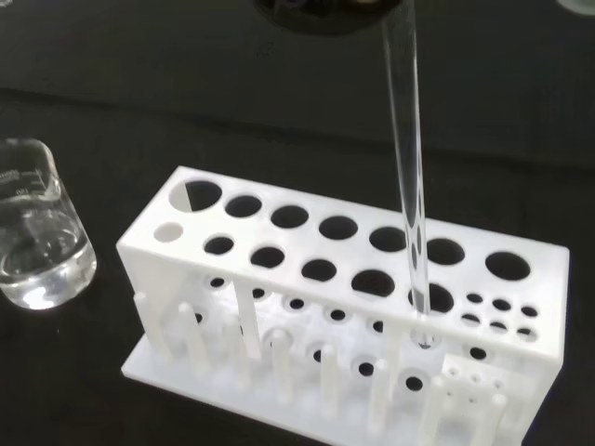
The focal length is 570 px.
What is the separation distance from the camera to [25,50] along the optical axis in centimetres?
65.7

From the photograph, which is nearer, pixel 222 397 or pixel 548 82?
pixel 222 397

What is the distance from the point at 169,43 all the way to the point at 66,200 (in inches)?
13.64

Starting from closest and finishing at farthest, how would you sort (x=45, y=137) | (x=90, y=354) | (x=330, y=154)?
(x=90, y=354)
(x=330, y=154)
(x=45, y=137)

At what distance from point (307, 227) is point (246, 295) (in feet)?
0.16

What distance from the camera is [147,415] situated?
333 millimetres

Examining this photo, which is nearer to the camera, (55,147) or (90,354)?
(90,354)

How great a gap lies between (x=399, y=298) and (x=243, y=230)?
9.4 centimetres

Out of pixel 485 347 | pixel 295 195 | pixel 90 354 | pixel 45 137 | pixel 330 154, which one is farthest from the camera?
pixel 45 137

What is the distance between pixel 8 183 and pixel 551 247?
0.34 m

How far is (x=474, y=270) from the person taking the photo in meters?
0.28

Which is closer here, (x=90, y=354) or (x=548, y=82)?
(x=90, y=354)

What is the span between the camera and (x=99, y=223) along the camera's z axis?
45.0 centimetres

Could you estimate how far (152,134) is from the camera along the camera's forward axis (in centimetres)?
53.1

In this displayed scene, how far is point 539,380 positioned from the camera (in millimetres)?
264

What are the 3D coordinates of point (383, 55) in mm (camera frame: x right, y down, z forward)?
(90, -182, 614)

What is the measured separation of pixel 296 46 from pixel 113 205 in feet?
0.95

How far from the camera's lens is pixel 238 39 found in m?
0.65

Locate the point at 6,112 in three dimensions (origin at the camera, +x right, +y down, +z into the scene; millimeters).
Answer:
(-291, -110, 569)

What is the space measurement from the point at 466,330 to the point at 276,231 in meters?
0.11

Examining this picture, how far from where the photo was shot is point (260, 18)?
68.6cm

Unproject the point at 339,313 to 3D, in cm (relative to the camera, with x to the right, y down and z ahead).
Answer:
(2.6, 6.0, 37.6)

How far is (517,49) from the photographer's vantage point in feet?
1.99
